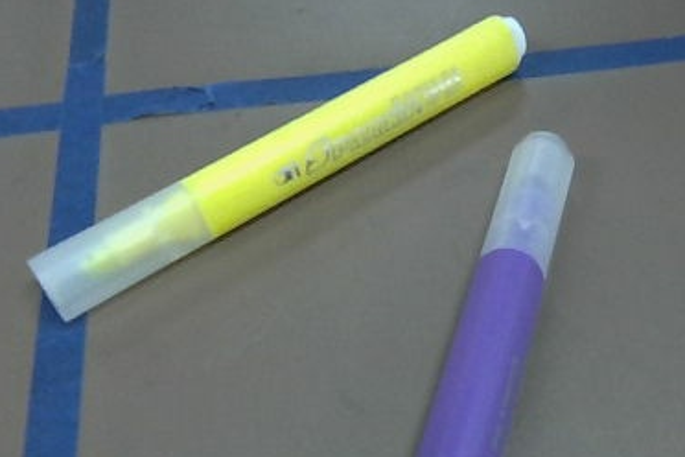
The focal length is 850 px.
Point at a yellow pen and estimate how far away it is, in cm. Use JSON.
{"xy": [111, 257], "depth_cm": 18.2}
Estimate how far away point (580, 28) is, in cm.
24.3
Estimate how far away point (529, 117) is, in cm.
22.2
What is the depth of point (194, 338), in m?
0.180
